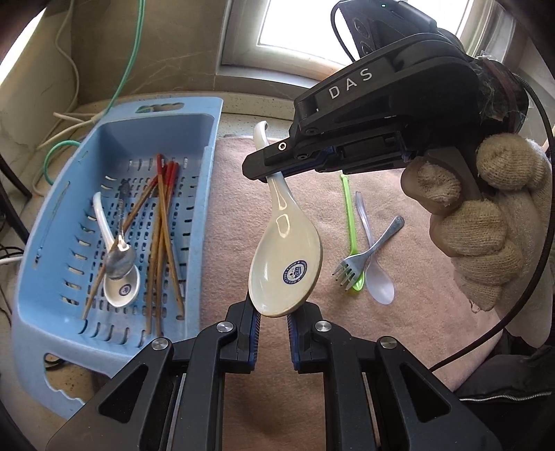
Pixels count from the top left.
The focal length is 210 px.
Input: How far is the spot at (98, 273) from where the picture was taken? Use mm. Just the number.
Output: 165
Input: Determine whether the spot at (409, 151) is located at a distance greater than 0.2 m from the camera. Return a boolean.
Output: False
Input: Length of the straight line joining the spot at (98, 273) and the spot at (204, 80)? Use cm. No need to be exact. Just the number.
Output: 39
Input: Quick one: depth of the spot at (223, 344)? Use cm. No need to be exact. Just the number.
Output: 7
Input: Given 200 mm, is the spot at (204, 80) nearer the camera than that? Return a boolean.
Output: False
